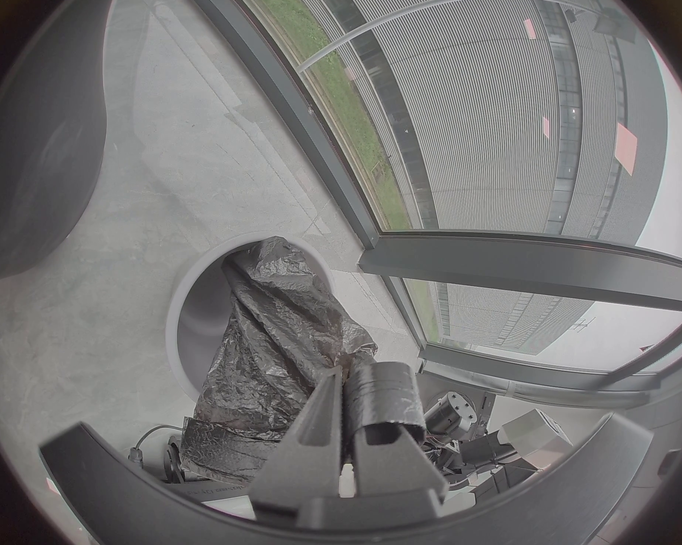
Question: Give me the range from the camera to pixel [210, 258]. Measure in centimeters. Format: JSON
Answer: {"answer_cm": 14.9}

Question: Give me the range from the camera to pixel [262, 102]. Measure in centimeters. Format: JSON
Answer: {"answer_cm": 36.0}

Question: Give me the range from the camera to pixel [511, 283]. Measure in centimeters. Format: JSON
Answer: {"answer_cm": 43.0}

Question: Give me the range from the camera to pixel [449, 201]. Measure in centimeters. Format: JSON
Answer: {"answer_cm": 51.5}

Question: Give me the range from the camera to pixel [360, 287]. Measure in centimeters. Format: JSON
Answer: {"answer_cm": 77.7}

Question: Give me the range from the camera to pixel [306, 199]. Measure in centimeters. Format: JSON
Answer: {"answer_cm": 51.8}

